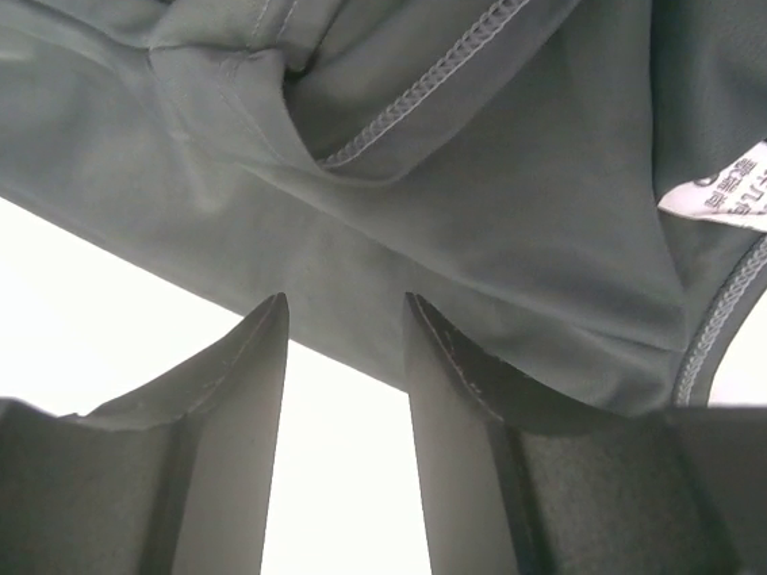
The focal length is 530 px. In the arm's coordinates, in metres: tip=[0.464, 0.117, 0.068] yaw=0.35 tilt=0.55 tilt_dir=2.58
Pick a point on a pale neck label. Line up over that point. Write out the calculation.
Pale neck label: at (739, 196)
Spot straight below the gripper: (382, 253)
Gap right in the picture ≈ 0.097 m
Gap up in the picture ≈ 0.030 m
Picture right, in the arm's axes = (cos(yaw), sin(yaw)) = (cos(0.35), sin(0.35)) = (0.939, 0.343)
Picture up, in the arm's axes = (-sin(yaw), cos(yaw)) = (-0.343, 0.939)
Move = gap right × picture right + gap up × picture up = 0.097 × (0.939, 0.343) + 0.030 × (-0.343, 0.939) = (0.081, 0.061) m
Target = tip + move = (0.464, 0.117) + (0.081, 0.061) = (0.545, 0.178) m
Length of the move = √(0.081² + 0.061²) = 0.101 m
Lined up before moving (within 0.02 m)? 0.101 ≥ 0.02, so no
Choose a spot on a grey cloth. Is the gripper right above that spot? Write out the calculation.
Grey cloth: at (345, 118)
Spot straight below the gripper: (382, 253)
Gap right in the picture ≈ -0.013 m
Gap up in the picture ≈ 0.045 m
Picture right, in the arm's axes = (cos(yaw), sin(yaw)) = (cos(0.35), sin(0.35)) = (0.939, 0.343)
Picture up, in the arm's axes = (-sin(yaw), cos(yaw)) = (-0.343, 0.939)
Move = gap right × picture right + gap up × picture up = -0.013 × (0.939, 0.343) + 0.045 × (-0.343, 0.939) = (-0.028, 0.038) m
Target = tip + move = (0.464, 0.117) + (-0.028, 0.038) = (0.436, 0.155) m
Length of the move = √((-0.028)² + 0.038²) = 0.047 m
Lined up (within 0.02 m)? 0.047 ≥ 0.02, so no
